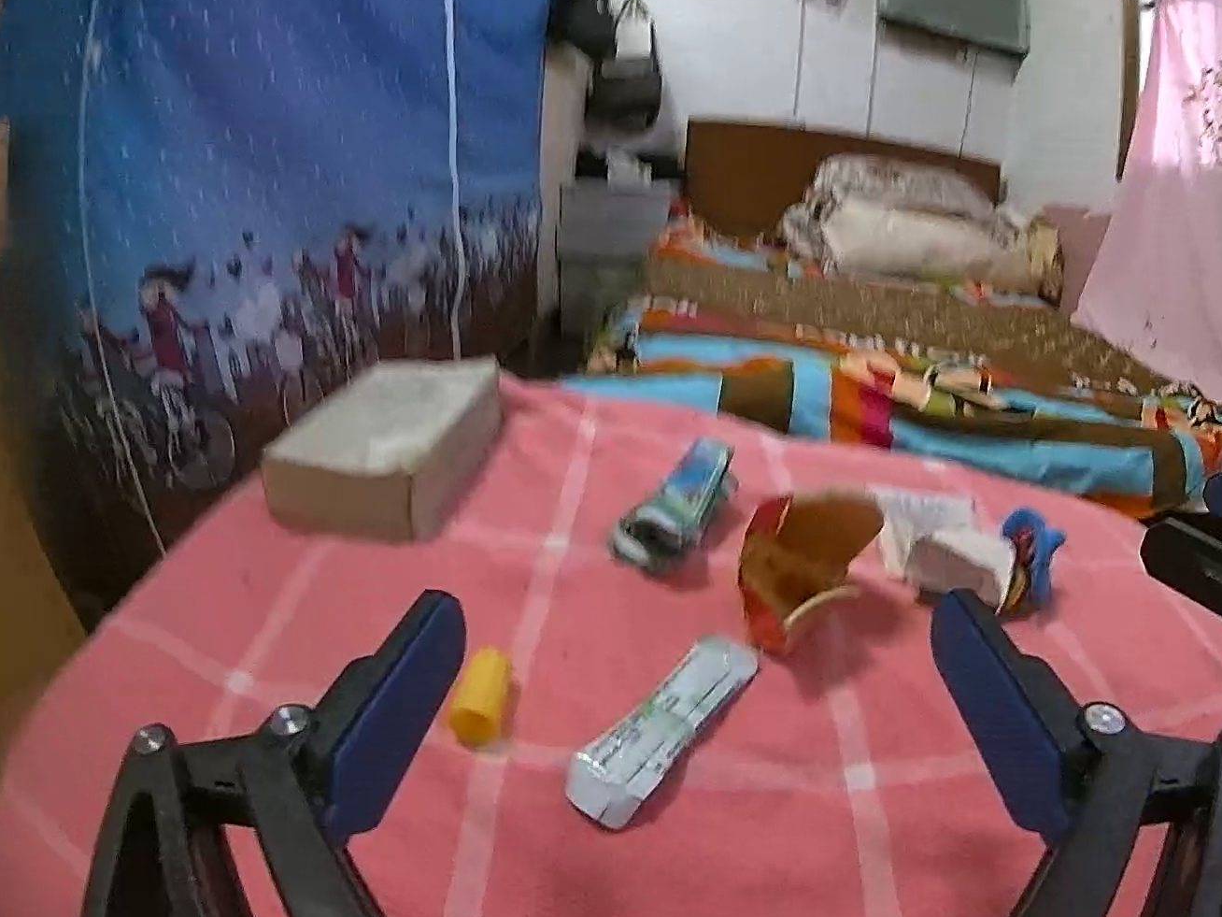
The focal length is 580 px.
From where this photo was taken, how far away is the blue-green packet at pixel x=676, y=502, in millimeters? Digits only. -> 234
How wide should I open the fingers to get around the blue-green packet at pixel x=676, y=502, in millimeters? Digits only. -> 28
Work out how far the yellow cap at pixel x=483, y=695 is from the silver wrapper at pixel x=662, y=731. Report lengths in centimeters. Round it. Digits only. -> 5
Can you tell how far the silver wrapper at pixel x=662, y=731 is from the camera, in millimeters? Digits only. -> 146
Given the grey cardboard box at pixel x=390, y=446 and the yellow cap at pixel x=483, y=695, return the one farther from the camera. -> grey cardboard box
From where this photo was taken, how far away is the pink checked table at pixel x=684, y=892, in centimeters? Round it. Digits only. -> 11
